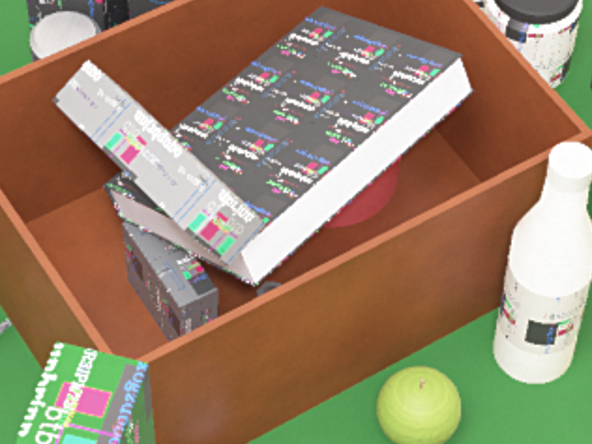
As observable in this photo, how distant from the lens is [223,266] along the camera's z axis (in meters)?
1.353

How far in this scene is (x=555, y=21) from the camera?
154.4cm

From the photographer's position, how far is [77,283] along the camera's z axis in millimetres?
1493

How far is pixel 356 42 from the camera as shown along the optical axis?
4.754ft

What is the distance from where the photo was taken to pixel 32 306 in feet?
4.534

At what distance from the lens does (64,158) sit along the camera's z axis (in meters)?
1.493

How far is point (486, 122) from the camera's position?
150.2 cm

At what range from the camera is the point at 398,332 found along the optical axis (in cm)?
142.4
